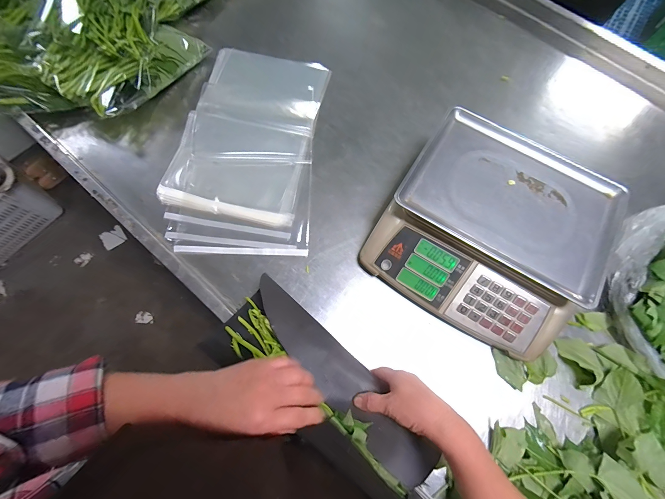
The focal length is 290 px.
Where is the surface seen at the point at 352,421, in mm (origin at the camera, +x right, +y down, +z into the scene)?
(25, 213, 354)

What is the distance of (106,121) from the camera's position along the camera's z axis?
0.640 m

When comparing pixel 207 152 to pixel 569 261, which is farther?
pixel 207 152

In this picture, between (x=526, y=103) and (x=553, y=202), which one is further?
(x=526, y=103)

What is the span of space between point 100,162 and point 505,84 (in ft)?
3.110

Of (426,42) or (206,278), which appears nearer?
(206,278)

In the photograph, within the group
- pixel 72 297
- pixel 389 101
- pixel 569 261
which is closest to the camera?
pixel 569 261

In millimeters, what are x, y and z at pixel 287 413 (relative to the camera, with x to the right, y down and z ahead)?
(-46, 165, 287)

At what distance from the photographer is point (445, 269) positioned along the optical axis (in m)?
0.493

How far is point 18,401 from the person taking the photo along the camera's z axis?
24.5 centimetres

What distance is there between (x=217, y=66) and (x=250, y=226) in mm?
430

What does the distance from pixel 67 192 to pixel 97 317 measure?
598 millimetres

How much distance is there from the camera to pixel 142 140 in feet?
2.024

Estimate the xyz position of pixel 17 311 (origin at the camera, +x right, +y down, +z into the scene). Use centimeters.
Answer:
(-126.2, 24.8, 114.7)

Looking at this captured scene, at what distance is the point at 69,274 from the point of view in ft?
4.057

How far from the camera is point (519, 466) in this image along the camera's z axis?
0.443 metres

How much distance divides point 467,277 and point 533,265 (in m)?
0.097

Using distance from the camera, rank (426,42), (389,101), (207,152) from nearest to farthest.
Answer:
1. (207,152)
2. (389,101)
3. (426,42)

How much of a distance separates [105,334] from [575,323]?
5.077 ft

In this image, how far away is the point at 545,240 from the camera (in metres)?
0.465

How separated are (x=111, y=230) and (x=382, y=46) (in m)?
1.323

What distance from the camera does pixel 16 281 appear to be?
3.879 ft

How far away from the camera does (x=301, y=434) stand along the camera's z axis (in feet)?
1.228
